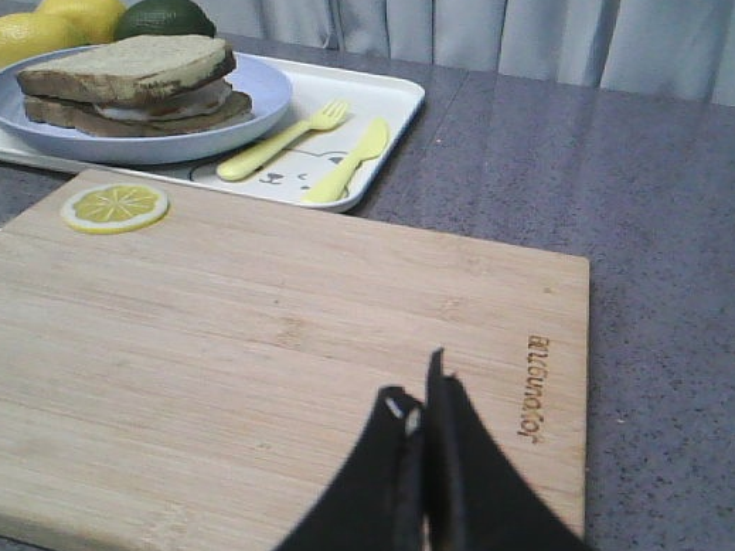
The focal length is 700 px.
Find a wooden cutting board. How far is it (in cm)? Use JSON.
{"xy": [173, 378], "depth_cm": 30.7}
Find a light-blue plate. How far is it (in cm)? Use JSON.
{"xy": [266, 85], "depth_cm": 61.6}
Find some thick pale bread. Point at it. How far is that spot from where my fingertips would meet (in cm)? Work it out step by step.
Where the fingertips would meet: at (426, 437), depth ≈ 11.7 cm
Thick pale bread: at (135, 71), depth ≈ 47.3 cm
Ahead = object depth - fingertip depth = 47.3 - 11.7 = 35.6 cm
Right of the fingertips ≈ -18.7 cm
Down from the fingertips ≈ -14.9 cm
Total distance = sqrt(ahead^2 + right^2 + down^2) = sqrt(35.6^2 + (-18.7)^2 + (-14.9)^2) = 42.9 cm
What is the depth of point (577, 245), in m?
0.457
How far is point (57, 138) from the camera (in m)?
0.462
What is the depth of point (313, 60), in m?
0.745
